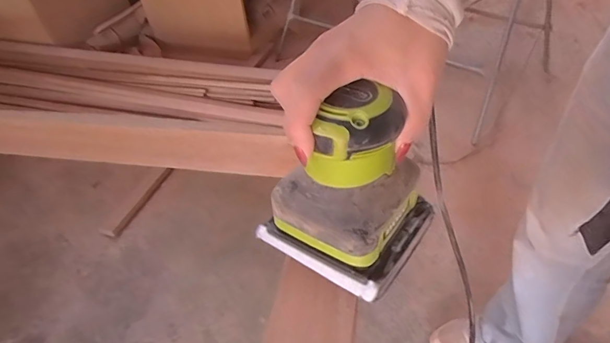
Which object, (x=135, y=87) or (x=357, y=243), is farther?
(x=135, y=87)

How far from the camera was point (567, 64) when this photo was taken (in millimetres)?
1844

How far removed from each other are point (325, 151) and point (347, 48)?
2.48 inches

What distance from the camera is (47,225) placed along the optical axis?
1.271m

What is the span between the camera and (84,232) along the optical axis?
4.022 ft

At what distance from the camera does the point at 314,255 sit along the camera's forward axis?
0.303m

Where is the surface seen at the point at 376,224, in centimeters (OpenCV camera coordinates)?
(4.7, 3.5, 27.1)

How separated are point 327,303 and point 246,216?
891 mm

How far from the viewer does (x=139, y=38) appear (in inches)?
81.12

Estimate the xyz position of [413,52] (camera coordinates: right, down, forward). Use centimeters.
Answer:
(6.7, -7.4, 25.5)

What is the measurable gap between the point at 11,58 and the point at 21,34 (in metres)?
0.148

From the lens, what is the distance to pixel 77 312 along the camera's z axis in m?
1.052

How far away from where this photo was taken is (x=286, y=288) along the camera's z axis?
0.339 m

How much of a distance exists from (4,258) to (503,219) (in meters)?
1.441

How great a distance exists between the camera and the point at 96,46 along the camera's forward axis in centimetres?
181.7

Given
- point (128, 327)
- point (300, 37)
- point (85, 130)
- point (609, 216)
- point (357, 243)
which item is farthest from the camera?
point (300, 37)

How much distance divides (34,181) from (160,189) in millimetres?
483

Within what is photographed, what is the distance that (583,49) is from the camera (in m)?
1.836

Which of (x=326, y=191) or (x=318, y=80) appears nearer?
(x=318, y=80)

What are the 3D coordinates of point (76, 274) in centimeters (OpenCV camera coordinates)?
(-63.0, 28.3, 113.2)

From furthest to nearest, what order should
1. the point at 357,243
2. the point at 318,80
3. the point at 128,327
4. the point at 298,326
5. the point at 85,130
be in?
1. the point at 128,327
2. the point at 85,130
3. the point at 298,326
4. the point at 357,243
5. the point at 318,80

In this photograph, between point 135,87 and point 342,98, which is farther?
point 135,87

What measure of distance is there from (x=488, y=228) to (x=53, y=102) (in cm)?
160.0
